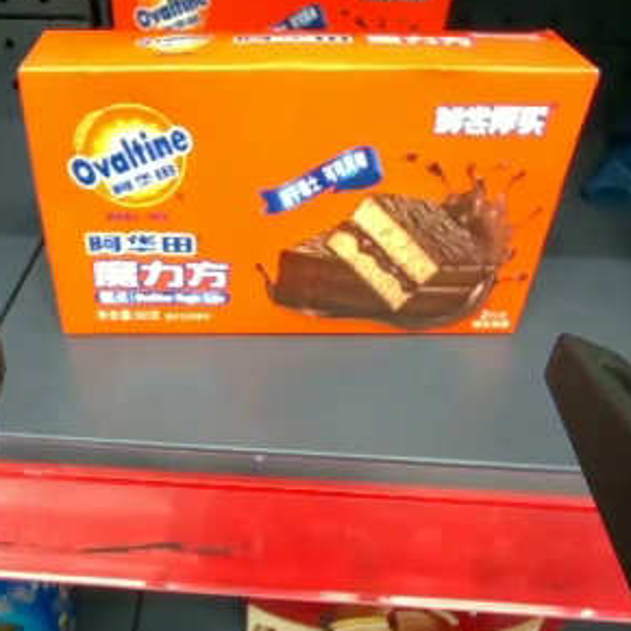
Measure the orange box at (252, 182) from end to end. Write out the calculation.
Real size ≈ 18.6 cm
Edges: (35, 182), (562, 182)
Size in pixels = 562 - 35 = 527 px
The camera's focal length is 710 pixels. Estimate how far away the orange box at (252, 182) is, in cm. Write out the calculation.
Depth = focal length · real size / size in pixels = 710 · 18.6 / 527 = 25.1 cm
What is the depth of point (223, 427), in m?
0.24
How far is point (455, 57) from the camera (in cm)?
22.9
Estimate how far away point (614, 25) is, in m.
0.42
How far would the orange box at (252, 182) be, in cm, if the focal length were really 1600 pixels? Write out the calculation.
Depth = focal length · real size / size in pixels = 1600 · 18.6 / 527 = 56.5 cm
